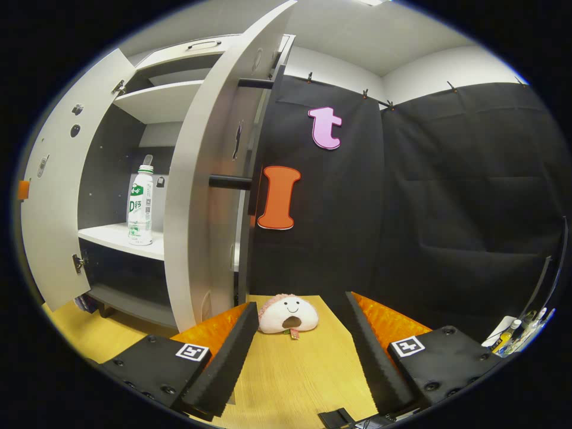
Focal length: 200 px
Measure the surface at (307, 341) to the surface at (296, 159), straight line. -> 33.6 in
Measure the surface at (421, 266) to the surface at (384, 243), straight line. -> 10.8 in
Measure the surface at (292, 282) to the surface at (322, 258), straight line. -> 7.8 in
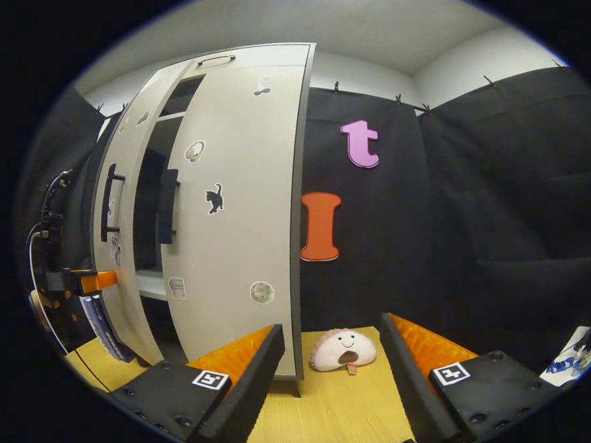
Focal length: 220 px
Measure the surface at (269, 183) to the surface at (285, 290), straight line. -> 8.2 in
Measure the surface at (255, 276) to the surface at (199, 323), straight line. -> 6.7 in
Measure the surface at (401, 152) to the surface at (410, 131), straight line. -> 7.6 in
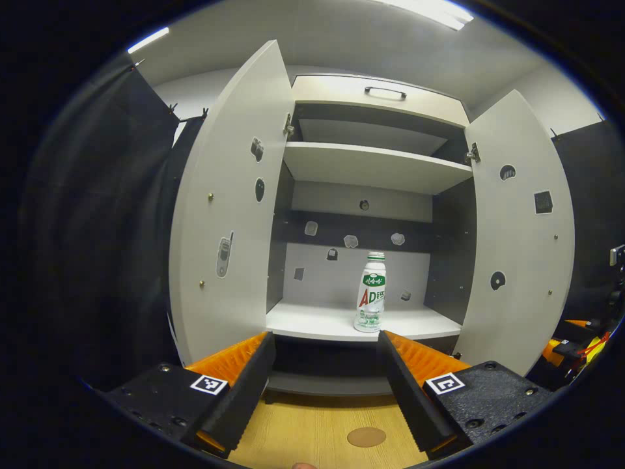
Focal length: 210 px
Measure the surface at (319, 195) to the surface at (368, 227), straight line. -> 8.2 in
Measure the surface at (353, 142) to the surface at (396, 323), straight line. -> 26.0 in
Measure the surface at (156, 223) to the surface at (409, 186), straight line. -> 42.2 in
